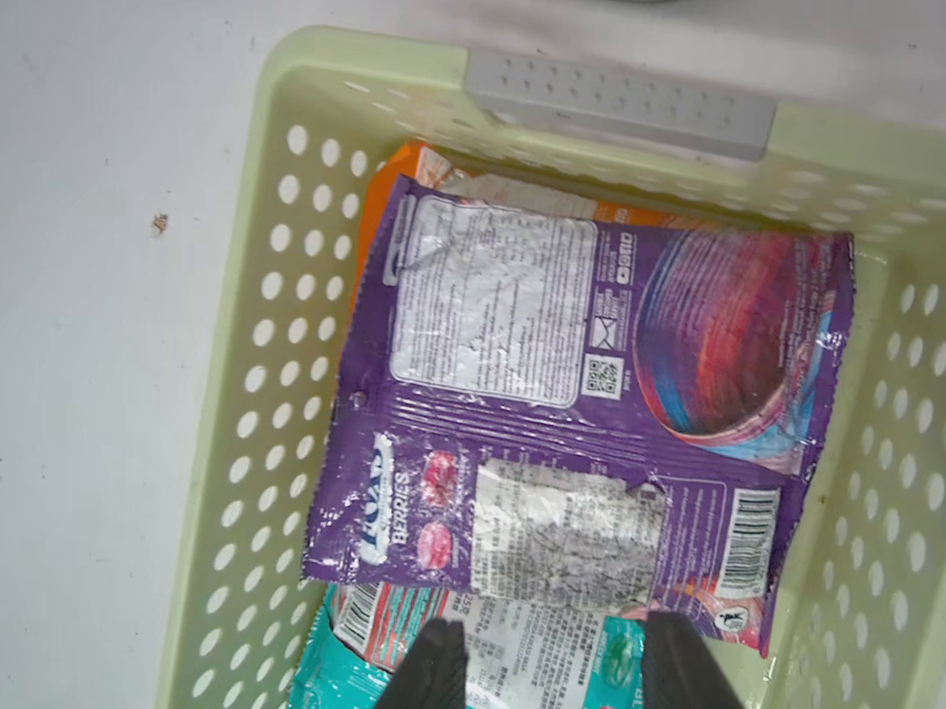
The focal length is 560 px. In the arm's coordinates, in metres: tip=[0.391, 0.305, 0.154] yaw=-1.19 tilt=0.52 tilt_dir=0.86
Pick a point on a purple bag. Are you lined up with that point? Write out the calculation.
Purple bag: at (541, 398)
Spot straight below the gripper: (588, 472)
Gap right in the image ≈ -0.016 m
Gap up in the image ≈ 0.022 m
Image right, in the arm's axes = (cos(yaw), sin(yaw)) = (cos(-1.19), sin(-1.19)) = (0.372, -0.928)
Image up, in the arm's axes = (-sin(yaw), cos(yaw)) = (0.928, 0.372)
Move = gap right × image right + gap up × image up = -0.016 × (0.372, -0.928) + 0.022 × (0.928, 0.372) = (0.014, 0.023) m
New position = tip + move = (0.391, 0.305) + (0.014, 0.023) = (0.405, 0.328) m
Length of the move = √(0.014² + 0.023²) = 0.027 m
Lined up (within 0.02 m)? 0.027 ≥ 0.02, so no
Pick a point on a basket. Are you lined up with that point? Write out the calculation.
Basket: at (228, 398)
Spot straight below the gripper: (588, 472)
Gap right in the image ≈ -0.110 m
Gap up in the image ≈ 0.024 m
Image right, in the arm's axes = (cos(yaw), sin(yaw)) = (cos(-1.19), sin(-1.19)) = (0.372, -0.928)
Image up, in the arm's axes = (-sin(yaw), cos(yaw)) = (0.928, 0.372)
Move = gap right × image right + gap up × image up = -0.110 × (0.372, -0.928) + 0.024 × (0.928, 0.372) = (-0.019, 0.111) m
New position = tip + move = (0.391, 0.305) + (-0.019, 0.111) = (0.372, 0.416) m
Length of the move = √((-0.019)² + 0.111²) = 0.113 m
Lined up (within 0.02 m)? 0.113 ≥ 0.02, so no
